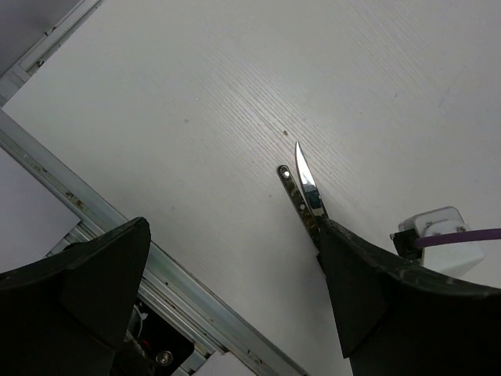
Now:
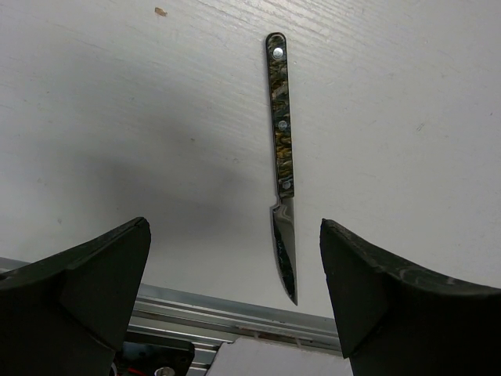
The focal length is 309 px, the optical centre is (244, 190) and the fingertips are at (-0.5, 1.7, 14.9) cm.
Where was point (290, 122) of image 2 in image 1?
[306, 203]
